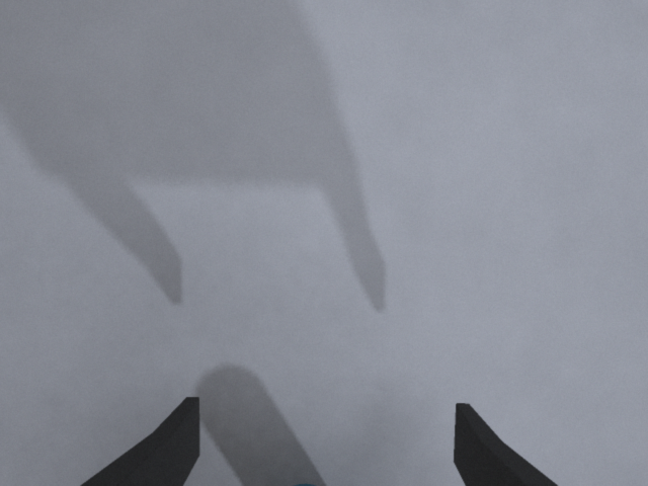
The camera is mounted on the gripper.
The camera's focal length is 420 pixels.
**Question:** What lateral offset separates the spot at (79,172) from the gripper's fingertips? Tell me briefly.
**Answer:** It's 12.2 centimeters to the left.

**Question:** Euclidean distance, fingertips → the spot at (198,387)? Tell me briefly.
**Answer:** 8.8 centimeters, roughly.

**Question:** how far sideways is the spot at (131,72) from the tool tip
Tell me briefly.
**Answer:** It comes to 9.5 centimeters to the left.

